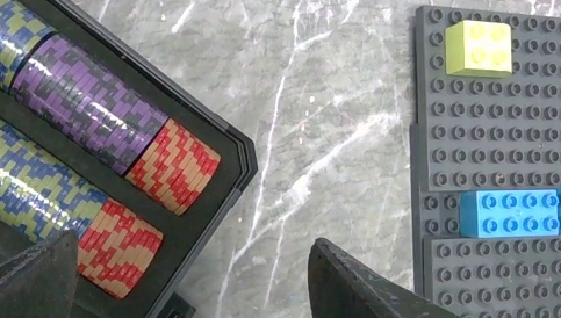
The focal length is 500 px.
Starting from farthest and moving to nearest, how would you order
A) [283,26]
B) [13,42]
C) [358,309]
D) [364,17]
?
[364,17], [283,26], [13,42], [358,309]

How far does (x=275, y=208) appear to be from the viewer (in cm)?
33.0

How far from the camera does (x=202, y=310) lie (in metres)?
0.31

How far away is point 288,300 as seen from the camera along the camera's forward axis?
328mm

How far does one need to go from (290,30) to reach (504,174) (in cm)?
18.0

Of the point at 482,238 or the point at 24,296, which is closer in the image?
the point at 24,296

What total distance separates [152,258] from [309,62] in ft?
0.58

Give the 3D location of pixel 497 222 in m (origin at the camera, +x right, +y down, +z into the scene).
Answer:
(0.143, 0.043, 0.354)

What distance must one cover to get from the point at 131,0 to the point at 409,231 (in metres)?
0.24

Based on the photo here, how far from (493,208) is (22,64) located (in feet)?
0.99

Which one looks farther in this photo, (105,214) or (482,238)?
(482,238)

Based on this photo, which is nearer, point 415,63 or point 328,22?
point 328,22

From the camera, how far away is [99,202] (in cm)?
22.8

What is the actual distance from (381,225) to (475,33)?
0.460ft

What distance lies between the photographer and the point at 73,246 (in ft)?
0.45

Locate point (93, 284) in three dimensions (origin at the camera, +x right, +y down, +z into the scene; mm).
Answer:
(-92, 62, 234)

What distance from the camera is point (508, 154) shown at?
0.38 metres

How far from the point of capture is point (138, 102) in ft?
0.79

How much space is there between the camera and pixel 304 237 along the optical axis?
33.6 cm

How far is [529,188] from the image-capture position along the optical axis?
383mm

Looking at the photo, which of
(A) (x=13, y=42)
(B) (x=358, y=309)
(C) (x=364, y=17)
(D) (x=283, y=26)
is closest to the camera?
(B) (x=358, y=309)

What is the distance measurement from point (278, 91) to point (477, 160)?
0.480 ft

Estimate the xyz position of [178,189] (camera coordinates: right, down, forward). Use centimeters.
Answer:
(-5.0, 1.5, 24.2)
